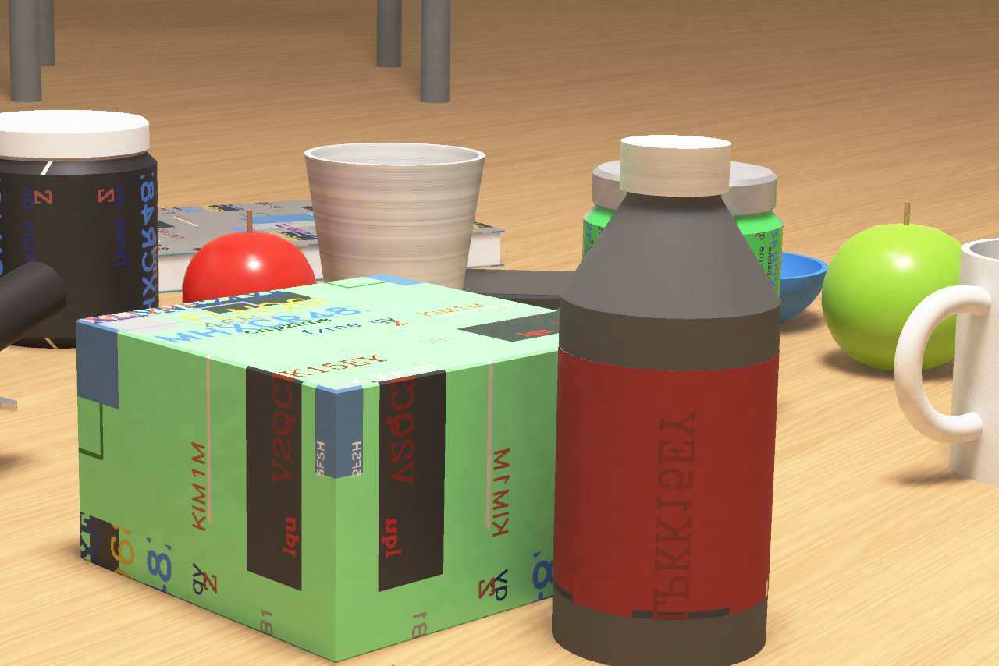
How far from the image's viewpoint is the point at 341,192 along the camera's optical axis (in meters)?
0.99

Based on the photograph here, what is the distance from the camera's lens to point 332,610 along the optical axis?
1.952 ft

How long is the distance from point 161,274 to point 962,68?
5.389 ft

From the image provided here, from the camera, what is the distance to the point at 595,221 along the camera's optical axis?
0.84 meters

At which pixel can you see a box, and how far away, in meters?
[325,457], 0.588 meters

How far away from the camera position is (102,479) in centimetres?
66.8

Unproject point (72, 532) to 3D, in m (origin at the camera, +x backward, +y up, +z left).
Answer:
(-0.711, -0.065, 0.139)

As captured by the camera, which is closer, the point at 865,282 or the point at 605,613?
the point at 605,613

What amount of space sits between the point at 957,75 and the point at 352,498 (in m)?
1.99

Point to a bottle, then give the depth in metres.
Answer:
(666,423), 0.582 metres

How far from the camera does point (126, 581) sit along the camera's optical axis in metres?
0.66

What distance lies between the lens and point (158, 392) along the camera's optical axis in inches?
25.22

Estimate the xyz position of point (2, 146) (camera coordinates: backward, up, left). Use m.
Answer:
(-0.966, 0.083, 0.219)

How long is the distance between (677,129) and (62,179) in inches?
39.19

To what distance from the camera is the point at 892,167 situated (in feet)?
5.45

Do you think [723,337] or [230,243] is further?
[230,243]

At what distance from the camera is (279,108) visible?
198.8 cm

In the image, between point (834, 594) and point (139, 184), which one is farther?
point (139, 184)
